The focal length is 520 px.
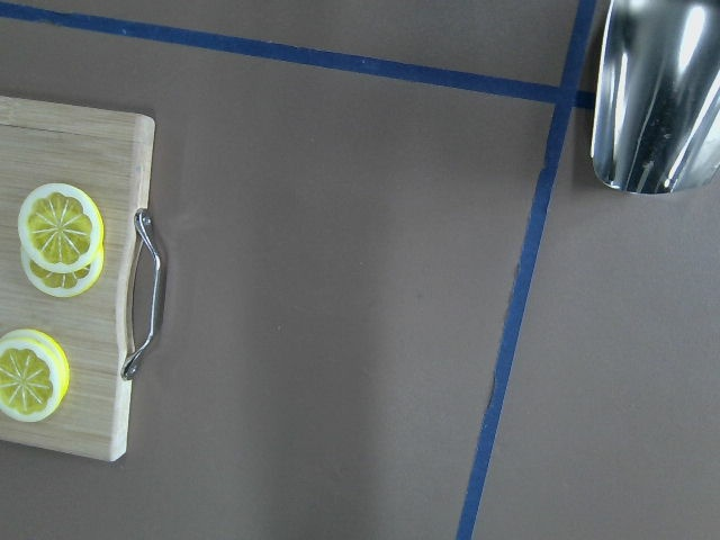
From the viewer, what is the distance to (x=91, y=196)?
346 mm

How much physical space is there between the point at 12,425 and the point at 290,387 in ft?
0.66

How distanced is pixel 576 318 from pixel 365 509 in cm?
19.4

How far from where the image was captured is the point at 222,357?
1.197 feet

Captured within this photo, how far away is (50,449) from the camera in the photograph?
370mm

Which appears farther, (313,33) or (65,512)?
(65,512)

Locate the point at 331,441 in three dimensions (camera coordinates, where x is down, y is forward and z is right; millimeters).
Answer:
(121, 362, -21)

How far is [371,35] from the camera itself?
328 mm

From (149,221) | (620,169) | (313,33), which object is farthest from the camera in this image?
(149,221)

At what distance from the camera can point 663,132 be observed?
301 millimetres

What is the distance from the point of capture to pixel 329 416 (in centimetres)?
36.0

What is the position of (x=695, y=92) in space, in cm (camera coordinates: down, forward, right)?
(-9.9, 29.3, 18.9)

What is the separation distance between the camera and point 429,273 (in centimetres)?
34.1

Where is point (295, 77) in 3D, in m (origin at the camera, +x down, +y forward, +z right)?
(-0.124, 0.337, -0.043)

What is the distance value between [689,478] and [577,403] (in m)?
0.09

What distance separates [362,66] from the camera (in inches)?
13.03

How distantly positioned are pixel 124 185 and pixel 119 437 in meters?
0.18

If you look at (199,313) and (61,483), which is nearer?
(199,313)

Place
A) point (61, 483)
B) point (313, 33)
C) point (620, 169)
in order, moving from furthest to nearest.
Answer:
point (61, 483)
point (313, 33)
point (620, 169)

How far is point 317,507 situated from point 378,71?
30.0cm

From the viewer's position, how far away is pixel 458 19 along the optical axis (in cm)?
32.1

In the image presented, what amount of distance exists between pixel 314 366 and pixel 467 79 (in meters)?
0.21

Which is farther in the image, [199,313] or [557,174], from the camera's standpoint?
[199,313]
